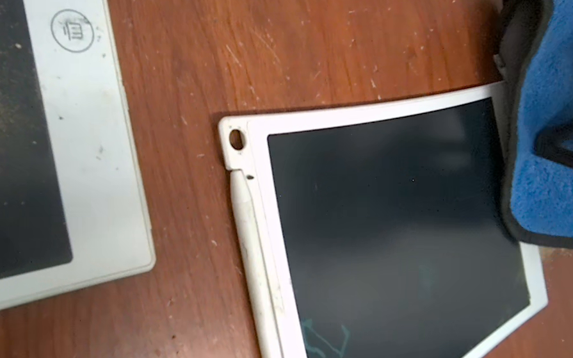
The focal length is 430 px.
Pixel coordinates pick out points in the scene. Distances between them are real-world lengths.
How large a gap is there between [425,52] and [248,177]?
0.154 m

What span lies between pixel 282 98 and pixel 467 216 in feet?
0.496

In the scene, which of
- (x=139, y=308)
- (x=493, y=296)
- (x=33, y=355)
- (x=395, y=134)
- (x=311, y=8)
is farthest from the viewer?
(x=493, y=296)

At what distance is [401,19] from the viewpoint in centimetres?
25.7

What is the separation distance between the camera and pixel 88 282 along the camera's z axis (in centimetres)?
13.1

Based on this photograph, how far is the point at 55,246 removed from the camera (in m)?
0.126

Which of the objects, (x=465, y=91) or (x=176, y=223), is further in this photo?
(x=465, y=91)

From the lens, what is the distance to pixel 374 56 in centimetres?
23.7

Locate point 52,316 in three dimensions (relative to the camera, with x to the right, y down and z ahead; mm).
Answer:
(-72, 40, 125)

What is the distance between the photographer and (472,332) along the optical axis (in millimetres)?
270

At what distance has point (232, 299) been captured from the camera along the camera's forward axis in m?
0.167

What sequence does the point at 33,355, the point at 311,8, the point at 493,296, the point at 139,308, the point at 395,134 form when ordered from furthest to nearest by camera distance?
the point at 493,296, the point at 395,134, the point at 311,8, the point at 139,308, the point at 33,355

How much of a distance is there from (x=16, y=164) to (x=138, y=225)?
4.1 cm

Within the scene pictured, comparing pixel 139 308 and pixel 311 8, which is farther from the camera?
pixel 311 8

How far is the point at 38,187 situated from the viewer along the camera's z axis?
0.125 meters

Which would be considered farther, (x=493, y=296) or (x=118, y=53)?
(x=493, y=296)

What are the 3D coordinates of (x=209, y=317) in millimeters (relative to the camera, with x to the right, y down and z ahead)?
(-30, 49, 159)

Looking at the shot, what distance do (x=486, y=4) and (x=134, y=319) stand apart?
31.0 centimetres

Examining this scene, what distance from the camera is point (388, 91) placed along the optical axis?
242mm

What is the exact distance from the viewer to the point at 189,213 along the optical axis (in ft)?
0.522

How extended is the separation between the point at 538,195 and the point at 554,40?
9.6 cm

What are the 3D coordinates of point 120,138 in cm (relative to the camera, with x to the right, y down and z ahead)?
(-5.7, -1.3, 14.2)

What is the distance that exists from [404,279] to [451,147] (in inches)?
3.43
